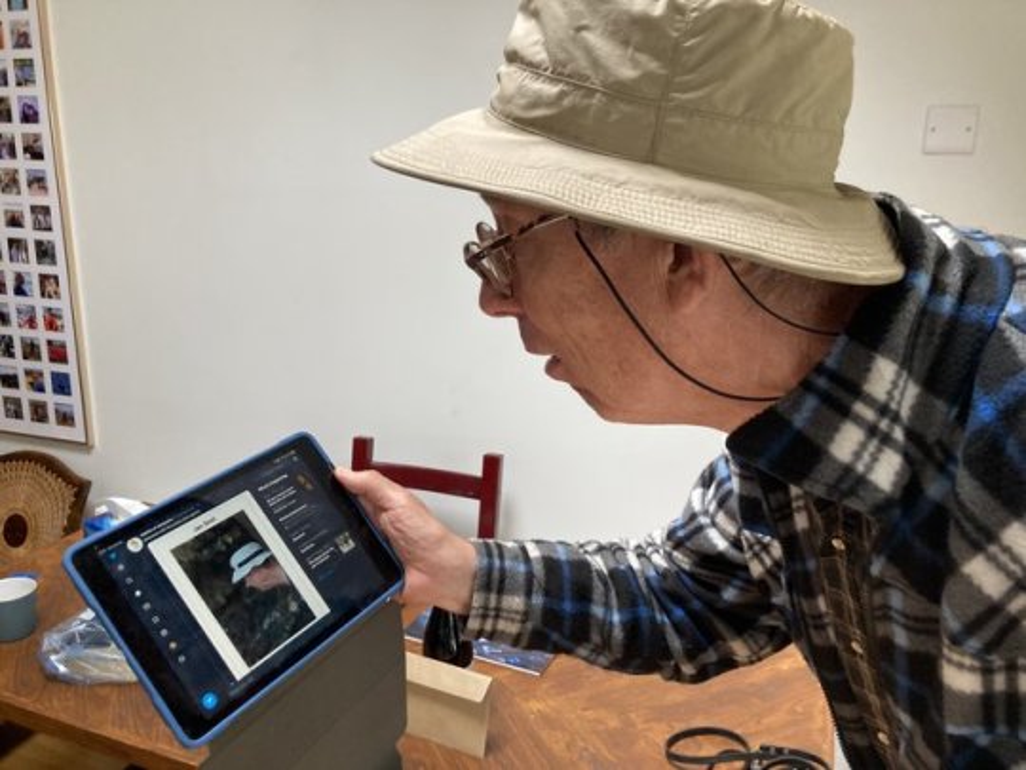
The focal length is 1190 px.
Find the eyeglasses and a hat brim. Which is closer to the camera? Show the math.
Eyeglasses: pixel (500, 251), depth ≈ 88.3 cm
Hat brim: pixel (658, 198), depth ≈ 76.9 cm
Depths: 76.9 < 88.3
Closer: hat brim
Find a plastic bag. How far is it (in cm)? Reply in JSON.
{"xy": [84, 653], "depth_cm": 131.9}
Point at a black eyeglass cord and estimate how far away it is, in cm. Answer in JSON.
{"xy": [654, 343], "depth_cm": 85.8}
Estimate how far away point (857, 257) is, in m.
0.76
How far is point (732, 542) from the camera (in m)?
1.05
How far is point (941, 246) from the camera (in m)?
0.81
